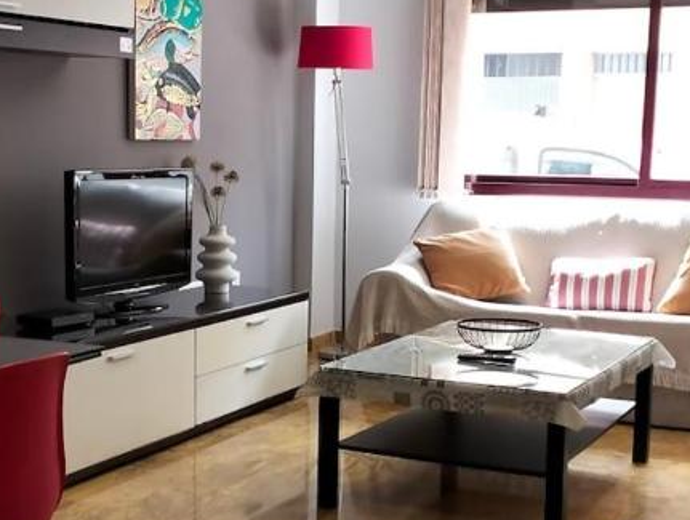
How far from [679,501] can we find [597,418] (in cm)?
40

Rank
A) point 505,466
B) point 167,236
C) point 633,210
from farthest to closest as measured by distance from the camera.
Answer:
point 633,210
point 167,236
point 505,466

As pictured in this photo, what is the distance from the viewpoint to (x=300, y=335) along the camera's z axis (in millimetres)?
6247

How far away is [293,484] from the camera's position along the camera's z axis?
191 inches

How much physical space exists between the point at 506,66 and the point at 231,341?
104 inches

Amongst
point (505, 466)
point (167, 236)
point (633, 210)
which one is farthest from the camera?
point (633, 210)

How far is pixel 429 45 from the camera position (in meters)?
7.35

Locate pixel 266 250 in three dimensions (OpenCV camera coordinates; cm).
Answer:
(-41, -5, 715)

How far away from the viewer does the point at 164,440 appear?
5.28m

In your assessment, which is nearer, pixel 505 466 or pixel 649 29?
pixel 505 466

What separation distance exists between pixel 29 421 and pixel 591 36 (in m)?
5.37

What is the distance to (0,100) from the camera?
509 cm

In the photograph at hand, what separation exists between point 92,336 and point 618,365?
1.85 metres

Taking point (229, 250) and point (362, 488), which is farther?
point (229, 250)

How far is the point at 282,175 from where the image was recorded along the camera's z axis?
725 cm

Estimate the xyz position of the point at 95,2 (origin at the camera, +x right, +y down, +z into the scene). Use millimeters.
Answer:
(-909, -935, 4985)

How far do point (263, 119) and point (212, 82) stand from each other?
58 centimetres

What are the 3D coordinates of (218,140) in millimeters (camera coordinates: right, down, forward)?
(-609, -575, 6590)

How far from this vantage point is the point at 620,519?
452cm

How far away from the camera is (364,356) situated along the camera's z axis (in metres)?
4.70

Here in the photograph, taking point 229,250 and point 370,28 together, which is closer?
point 229,250

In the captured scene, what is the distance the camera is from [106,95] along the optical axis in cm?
572

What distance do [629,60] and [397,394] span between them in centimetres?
352
